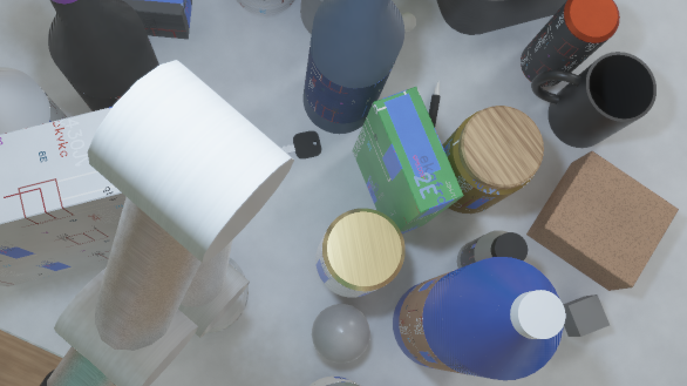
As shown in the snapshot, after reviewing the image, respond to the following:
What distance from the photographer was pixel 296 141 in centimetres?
79.9

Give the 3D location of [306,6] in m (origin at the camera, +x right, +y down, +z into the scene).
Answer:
(-0.037, -0.186, 0.773)

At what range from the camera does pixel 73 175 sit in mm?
504

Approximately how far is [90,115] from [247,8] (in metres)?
0.34

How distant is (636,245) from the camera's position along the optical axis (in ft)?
2.49

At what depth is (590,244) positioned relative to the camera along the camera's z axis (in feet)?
2.48

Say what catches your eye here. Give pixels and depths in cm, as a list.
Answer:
- box [603, 222]: 76.0 cm
- bottle [482, 320]: 51.7 cm
- ball [340, 333]: 71.4 cm

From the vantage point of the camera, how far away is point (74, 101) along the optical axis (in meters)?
0.79

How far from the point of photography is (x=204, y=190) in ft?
1.01

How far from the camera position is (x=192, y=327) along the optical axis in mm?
481

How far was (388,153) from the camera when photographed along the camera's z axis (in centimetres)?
65.6

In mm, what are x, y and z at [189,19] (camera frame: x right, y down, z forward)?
(-161, -181, 807)
